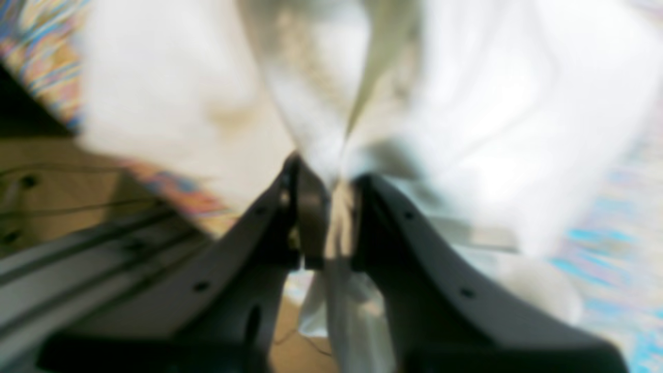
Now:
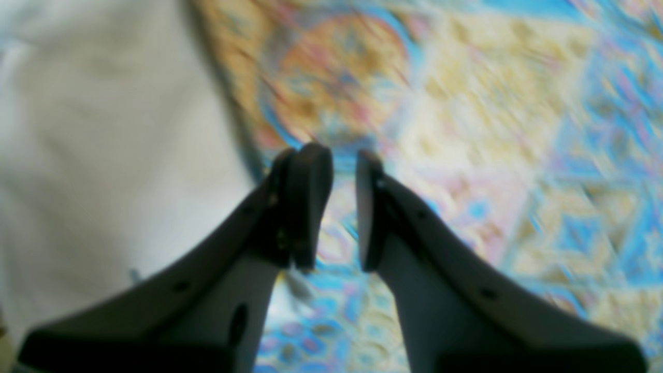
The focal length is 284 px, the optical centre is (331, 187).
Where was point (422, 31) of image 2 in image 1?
out of view
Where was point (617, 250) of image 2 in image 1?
out of view
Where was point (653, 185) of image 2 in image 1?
out of view
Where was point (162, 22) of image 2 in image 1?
out of view
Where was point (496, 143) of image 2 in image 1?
out of view
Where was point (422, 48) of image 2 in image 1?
out of view
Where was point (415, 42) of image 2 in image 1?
out of view
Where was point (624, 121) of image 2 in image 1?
out of view
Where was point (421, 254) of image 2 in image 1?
on the gripper
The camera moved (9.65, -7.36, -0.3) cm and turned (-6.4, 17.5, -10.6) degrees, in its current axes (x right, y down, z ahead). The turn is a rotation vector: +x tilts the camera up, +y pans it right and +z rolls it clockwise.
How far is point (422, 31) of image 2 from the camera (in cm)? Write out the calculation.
Same point in image 1: out of view, so can't triangulate
Depth ~ 14.9 cm
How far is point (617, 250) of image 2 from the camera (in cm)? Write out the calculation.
Same point in image 1: out of view, so can't triangulate
Depth ~ 19.3 cm
